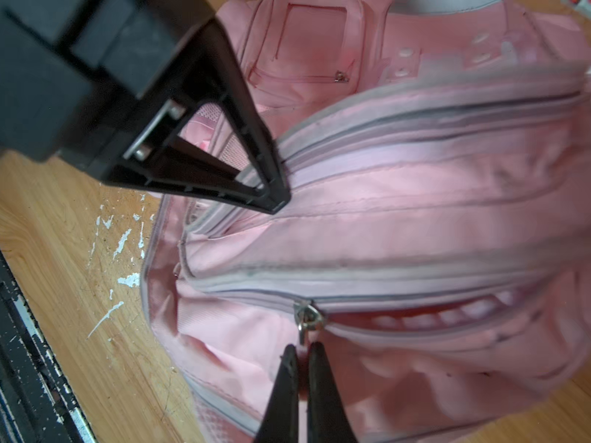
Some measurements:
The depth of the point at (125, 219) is 12.2 in.
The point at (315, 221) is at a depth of 4.7 in.
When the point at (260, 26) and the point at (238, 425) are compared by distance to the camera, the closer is the point at (238, 425).
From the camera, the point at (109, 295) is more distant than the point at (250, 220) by 6.2 in.
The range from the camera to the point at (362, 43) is 9.0 in.
